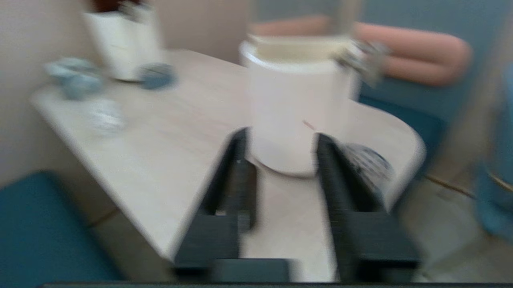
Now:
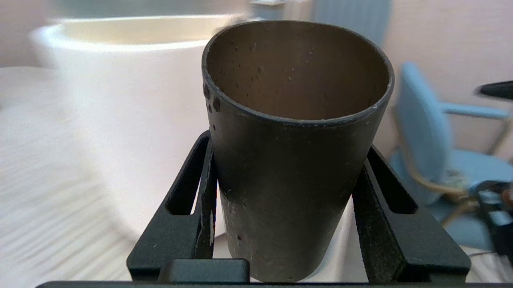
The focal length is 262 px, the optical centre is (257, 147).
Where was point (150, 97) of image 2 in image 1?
[299, 96]
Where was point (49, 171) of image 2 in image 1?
[214, 127]
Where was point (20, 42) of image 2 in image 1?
[190, 34]
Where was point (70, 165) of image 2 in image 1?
[226, 125]
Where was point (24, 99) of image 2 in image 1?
[193, 76]
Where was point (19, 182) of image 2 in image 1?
[200, 130]
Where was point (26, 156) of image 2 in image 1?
[201, 116]
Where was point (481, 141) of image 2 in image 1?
out of view
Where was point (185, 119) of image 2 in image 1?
[314, 109]
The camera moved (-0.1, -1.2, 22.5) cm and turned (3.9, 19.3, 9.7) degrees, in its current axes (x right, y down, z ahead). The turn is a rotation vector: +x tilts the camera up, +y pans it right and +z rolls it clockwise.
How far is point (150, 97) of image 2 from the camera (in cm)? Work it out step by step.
Match in image 1: (299, 96)
Lens distortion: small
Without the rotation = (299, 96) rotated by (-3.9, -19.3, -9.7) degrees = (203, 115)
Parallax in x = 203 - 150 = 53 px
Pixels from centre = 203 - 257 = -54 px
Depth = (focal length * move right - pixels from centre * move ahead) / parallax = (262 * (-0.1) - (-54) * 22.5) / 53 = (-26.2 - (-1215)) / 53 = 1188.8 / 53 = 22.4 cm
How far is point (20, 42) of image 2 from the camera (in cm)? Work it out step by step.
Match in image 1: (190, 34)
Lens distortion: small
Without the rotation = (190, 34) rotated by (-3.9, -19.3, -9.7) degrees = (66, 60)
Parallax in x = 66 - 20 = 46 px
Pixels from centre = 66 - 257 = -191 px
Depth = (focal length * move right - pixels from centre * move ahead) / parallax = (262 * (-0.1) - (-191) * 22.5) / 46 = (-26.2 - (-4297.5)) / 46 = 4271.3 / 46 = 92.9 cm
